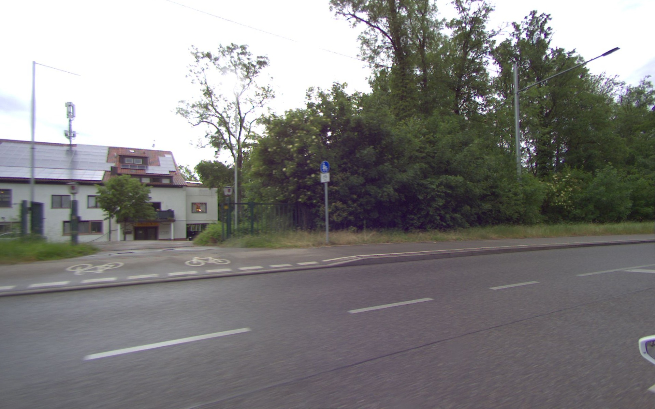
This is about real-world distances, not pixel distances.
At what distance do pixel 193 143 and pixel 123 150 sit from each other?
699 inches

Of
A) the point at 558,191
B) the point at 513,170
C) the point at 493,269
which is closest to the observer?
the point at 493,269

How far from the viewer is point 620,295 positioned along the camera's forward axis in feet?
18.5

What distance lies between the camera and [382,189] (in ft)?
48.2

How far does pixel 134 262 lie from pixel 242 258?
2343mm

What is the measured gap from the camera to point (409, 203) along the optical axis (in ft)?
54.6

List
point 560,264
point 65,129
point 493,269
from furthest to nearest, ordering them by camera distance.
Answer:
point 65,129
point 560,264
point 493,269

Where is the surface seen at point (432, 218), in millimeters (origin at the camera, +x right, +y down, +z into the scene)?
(5226, 576, 17200)

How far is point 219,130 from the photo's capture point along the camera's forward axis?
39.6 m

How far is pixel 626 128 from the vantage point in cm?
4463

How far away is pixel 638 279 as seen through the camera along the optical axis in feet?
22.6

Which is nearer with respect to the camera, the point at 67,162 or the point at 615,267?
the point at 615,267

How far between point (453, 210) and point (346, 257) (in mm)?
11262

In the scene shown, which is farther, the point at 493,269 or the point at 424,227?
the point at 424,227

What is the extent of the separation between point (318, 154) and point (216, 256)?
22.8ft

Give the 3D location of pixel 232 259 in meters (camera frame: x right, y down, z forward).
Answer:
(-2.38, 1.23, 8.20)

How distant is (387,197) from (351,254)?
6450 mm

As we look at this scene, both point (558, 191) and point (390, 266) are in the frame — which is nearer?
point (390, 266)

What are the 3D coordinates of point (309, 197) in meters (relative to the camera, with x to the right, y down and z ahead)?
(-0.92, -0.39, 14.96)

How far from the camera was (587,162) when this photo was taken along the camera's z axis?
104ft

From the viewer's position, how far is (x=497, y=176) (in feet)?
67.0

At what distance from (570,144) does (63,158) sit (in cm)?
6162

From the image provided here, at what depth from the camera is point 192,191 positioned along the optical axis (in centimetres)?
4620
